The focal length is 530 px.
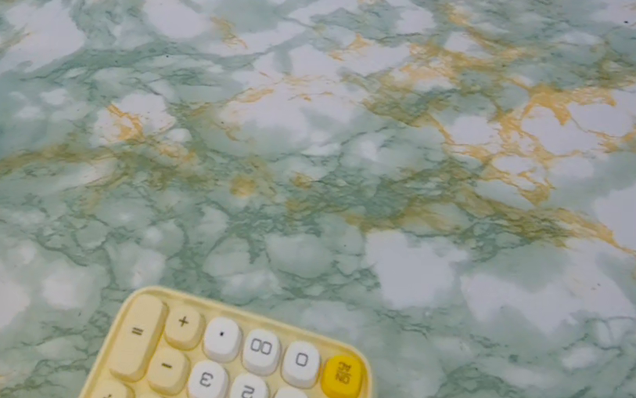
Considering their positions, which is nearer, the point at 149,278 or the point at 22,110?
the point at 149,278

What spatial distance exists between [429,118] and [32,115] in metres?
0.255

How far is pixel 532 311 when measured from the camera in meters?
0.283

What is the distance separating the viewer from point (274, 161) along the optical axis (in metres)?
0.316

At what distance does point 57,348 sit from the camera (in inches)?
9.99

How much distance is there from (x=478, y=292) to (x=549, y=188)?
0.080 meters

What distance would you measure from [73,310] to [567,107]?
31.7 cm

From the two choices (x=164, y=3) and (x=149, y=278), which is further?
(x=164, y=3)

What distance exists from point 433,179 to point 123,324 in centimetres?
18.6

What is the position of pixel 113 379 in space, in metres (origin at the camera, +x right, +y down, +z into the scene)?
(-0.090, 0.073, 0.231)

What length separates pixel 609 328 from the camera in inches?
11.06

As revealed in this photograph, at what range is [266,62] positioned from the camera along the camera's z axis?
356mm

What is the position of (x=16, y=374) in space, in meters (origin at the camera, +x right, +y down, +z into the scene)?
(-0.144, 0.078, 0.247)

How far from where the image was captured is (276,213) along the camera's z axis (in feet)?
0.979

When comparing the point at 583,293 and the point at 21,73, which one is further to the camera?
the point at 21,73

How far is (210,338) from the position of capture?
9.32 inches

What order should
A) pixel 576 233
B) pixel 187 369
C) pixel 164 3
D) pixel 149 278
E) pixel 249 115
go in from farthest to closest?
pixel 164 3, pixel 249 115, pixel 576 233, pixel 149 278, pixel 187 369

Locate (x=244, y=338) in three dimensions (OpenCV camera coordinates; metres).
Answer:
(-0.034, 0.058, 0.244)

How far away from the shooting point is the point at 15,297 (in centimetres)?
26.3

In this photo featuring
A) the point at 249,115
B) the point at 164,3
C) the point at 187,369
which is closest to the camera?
the point at 187,369

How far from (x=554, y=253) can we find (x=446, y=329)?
0.075m

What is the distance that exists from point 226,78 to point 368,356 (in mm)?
187

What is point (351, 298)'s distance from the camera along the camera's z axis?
0.912 feet
